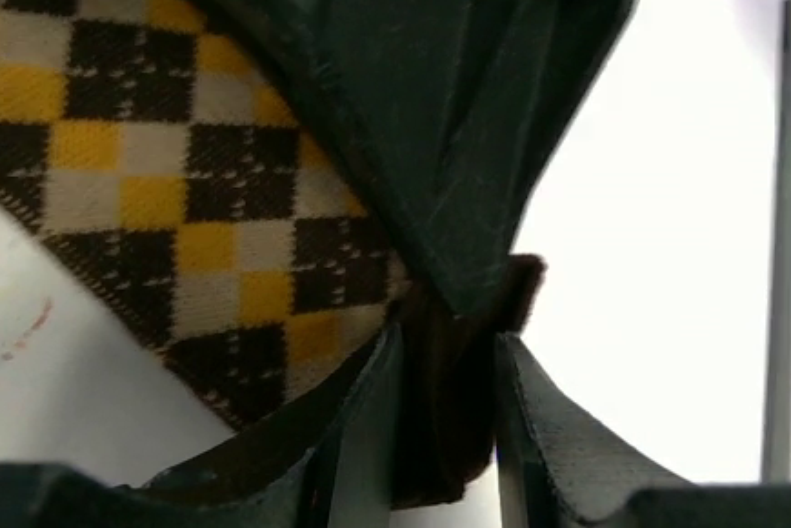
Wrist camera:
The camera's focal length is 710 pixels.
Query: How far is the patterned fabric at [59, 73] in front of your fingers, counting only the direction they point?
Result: 4 centimetres.
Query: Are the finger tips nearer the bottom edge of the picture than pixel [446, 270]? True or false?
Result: True.
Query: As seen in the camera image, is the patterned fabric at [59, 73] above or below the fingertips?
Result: Above.
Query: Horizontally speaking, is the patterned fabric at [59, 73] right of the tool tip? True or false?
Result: False.
